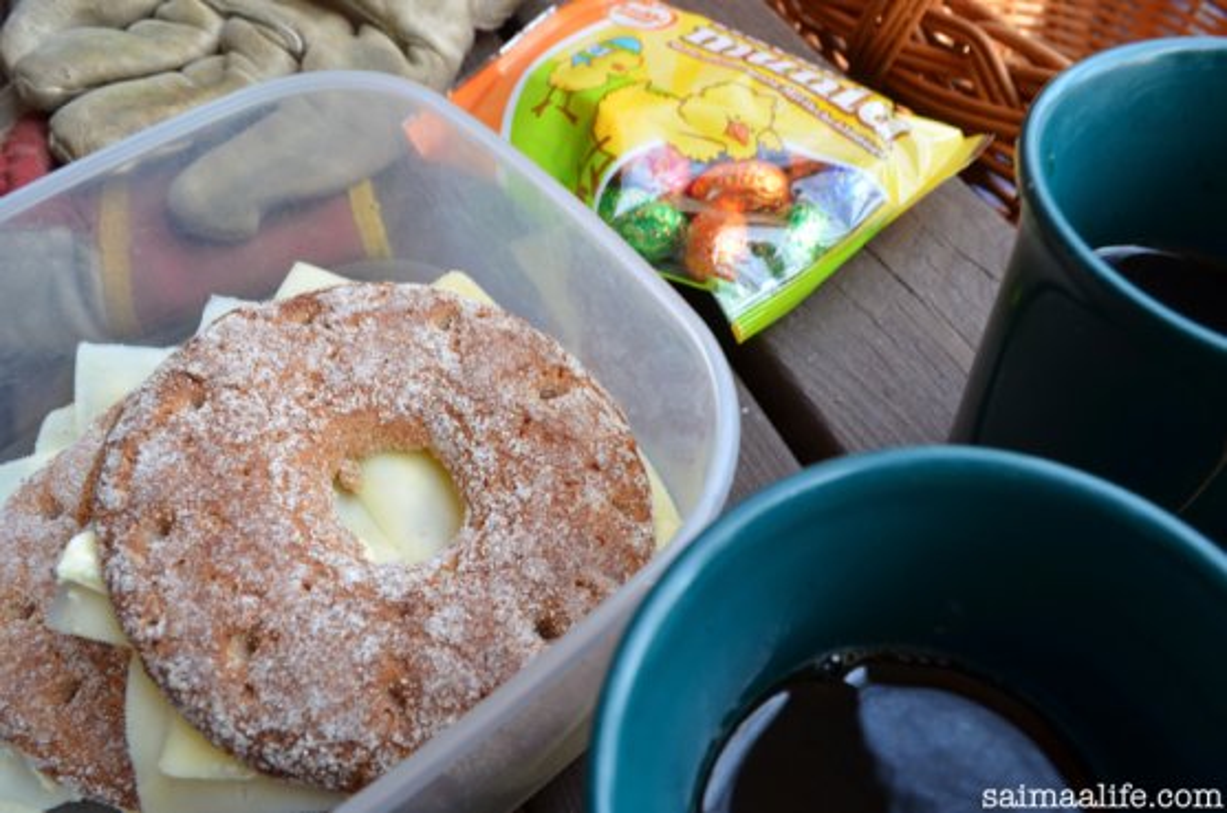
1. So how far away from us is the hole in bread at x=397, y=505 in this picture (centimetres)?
36.6
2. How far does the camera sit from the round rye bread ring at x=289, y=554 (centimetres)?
33.6
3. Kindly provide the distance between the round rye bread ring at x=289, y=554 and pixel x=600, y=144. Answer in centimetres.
15.6
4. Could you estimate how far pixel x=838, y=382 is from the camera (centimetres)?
40.1
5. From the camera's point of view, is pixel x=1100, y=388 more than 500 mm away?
nope
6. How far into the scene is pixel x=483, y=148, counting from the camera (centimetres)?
41.0
